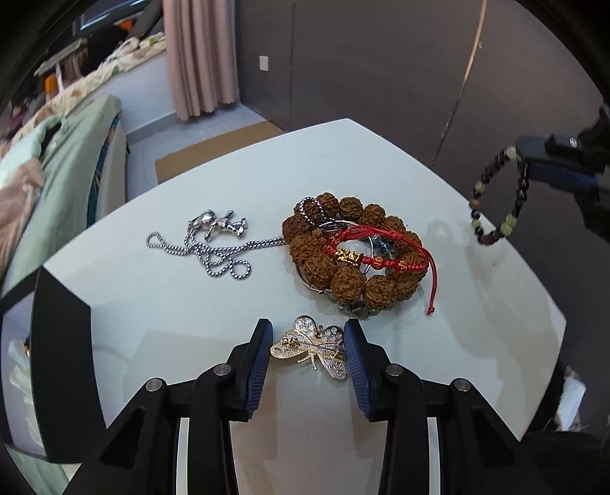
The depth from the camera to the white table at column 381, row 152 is 9 inches.
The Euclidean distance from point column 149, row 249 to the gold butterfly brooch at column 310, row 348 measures 5 inches.
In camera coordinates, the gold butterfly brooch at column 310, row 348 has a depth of 5 inches.
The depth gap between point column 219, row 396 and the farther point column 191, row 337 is 2 inches.
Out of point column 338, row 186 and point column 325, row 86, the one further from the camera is point column 325, row 86.
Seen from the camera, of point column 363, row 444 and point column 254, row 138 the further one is point column 254, row 138.
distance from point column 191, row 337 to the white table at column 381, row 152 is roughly 10 inches
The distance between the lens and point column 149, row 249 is 6 inches.
